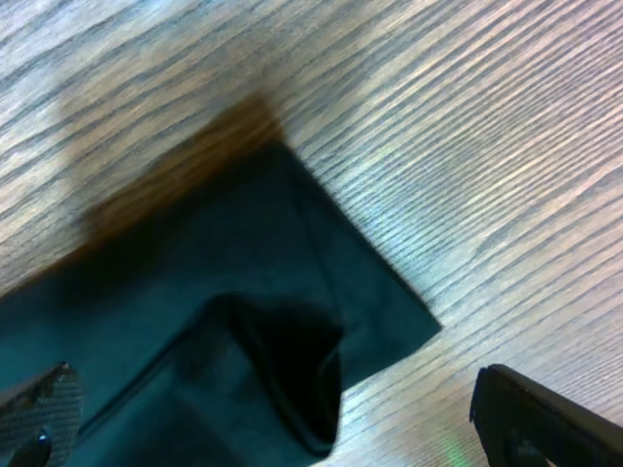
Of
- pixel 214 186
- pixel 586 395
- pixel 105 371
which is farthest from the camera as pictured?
pixel 586 395

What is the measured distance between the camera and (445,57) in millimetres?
146

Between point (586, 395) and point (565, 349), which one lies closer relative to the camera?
point (565, 349)

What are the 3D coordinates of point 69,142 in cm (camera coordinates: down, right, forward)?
(-3.0, -8.0, 13.2)

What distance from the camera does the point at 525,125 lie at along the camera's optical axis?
0.164 meters

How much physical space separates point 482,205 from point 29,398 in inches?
6.48

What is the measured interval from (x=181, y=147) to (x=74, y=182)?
0.127ft

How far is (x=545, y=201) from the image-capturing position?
0.598 feet

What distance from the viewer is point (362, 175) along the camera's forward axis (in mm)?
159

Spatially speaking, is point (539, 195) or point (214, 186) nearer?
point (214, 186)

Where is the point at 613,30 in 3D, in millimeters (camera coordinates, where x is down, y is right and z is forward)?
(-71, 105, 155)

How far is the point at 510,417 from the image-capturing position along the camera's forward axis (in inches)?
3.35

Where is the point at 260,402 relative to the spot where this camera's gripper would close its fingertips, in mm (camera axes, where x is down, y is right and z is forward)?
(45, -16, 101)

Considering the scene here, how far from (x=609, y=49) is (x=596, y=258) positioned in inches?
3.66

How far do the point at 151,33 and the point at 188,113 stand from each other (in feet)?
0.085

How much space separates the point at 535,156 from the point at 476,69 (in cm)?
4.5

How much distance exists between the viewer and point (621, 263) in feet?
0.683

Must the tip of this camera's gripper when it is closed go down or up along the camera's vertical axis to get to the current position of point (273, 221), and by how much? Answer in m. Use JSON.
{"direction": "up", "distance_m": 0.039}

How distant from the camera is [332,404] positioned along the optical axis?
20.7 cm

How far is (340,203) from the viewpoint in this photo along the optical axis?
16.3 centimetres

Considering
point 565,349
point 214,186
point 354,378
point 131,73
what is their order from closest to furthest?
1. point 131,73
2. point 214,186
3. point 354,378
4. point 565,349

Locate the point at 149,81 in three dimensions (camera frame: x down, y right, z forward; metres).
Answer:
(-0.048, -0.051, 0.129)

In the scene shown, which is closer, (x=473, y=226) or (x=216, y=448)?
(x=473, y=226)

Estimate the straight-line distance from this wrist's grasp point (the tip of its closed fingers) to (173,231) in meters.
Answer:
0.080

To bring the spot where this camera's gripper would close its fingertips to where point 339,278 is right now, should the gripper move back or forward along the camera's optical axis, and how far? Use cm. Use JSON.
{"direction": "forward", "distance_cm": 8.1}

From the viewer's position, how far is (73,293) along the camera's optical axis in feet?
0.508

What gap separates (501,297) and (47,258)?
7.66 inches
